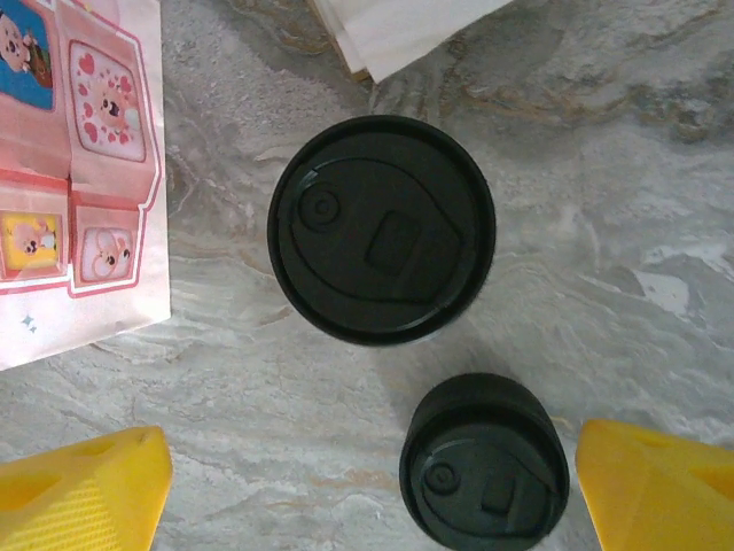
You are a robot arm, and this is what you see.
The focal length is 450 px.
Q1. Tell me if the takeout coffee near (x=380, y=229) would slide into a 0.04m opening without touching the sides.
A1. no

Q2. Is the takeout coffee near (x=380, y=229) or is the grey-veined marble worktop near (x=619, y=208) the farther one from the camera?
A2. Probably the grey-veined marble worktop.

